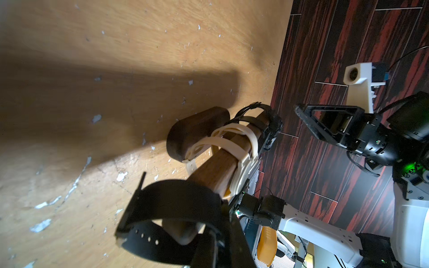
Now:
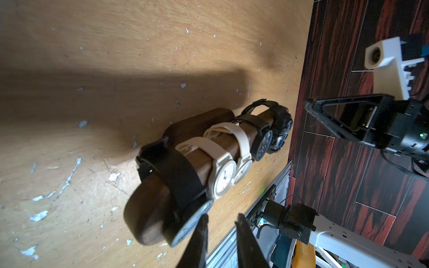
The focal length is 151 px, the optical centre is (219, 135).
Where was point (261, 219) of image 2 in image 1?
[237, 211]
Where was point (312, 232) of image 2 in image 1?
[281, 219]
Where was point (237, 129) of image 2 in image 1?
[249, 131]
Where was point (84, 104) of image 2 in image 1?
[100, 96]
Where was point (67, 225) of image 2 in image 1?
[70, 233]
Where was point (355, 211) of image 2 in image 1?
[310, 199]
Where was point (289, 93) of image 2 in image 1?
[266, 96]
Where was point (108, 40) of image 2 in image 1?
[130, 27]
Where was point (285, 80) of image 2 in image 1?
[264, 84]
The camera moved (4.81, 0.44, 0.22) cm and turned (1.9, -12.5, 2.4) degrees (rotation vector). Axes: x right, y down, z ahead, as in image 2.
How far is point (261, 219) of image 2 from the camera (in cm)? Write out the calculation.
Same point in image 1: (237, 211)
Lens distortion: small, but non-square pixels can throw off triangulation
Depth by eye ≈ 50.4 cm
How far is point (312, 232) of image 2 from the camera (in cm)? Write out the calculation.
Same point in image 1: (281, 219)
Lens distortion: small, but non-square pixels can throw off triangulation
Depth by eye ≈ 38.6 cm
